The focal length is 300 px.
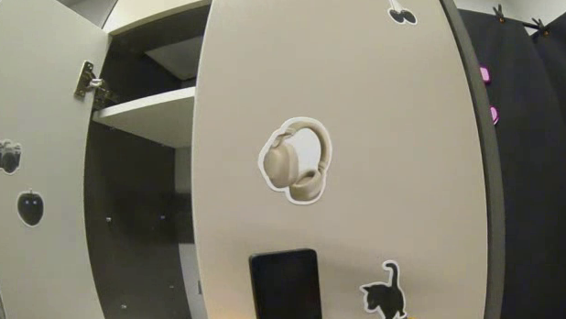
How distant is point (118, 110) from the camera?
0.37 metres

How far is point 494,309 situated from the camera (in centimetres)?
20.0

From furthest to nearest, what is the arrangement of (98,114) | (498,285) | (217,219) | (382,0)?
(98,114) > (382,0) > (498,285) > (217,219)

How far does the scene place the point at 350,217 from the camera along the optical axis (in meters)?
0.19

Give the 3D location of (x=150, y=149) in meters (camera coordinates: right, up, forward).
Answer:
(-0.254, 0.026, 0.517)

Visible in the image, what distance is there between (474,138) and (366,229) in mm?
158

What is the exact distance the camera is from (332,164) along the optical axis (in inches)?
7.77

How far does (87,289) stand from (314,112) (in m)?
0.36

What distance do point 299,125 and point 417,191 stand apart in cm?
11.0

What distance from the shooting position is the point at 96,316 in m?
0.27

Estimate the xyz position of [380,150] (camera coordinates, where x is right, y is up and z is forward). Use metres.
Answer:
(0.073, 0.008, 0.210)

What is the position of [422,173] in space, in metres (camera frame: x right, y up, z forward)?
(0.113, -0.011, 0.217)

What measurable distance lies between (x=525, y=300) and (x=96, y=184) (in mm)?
1040

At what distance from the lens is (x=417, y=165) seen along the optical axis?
0.711 ft

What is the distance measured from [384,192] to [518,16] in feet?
6.07

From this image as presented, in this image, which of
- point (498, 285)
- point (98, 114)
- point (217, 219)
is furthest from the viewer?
point (98, 114)

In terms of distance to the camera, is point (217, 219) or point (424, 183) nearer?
point (217, 219)

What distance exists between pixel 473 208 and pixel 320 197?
15.5 cm

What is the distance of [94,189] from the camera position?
1.161 feet

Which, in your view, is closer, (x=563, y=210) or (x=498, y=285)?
(x=498, y=285)

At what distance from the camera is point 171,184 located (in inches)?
22.71

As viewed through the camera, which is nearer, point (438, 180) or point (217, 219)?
point (217, 219)

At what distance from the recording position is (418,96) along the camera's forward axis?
231 mm
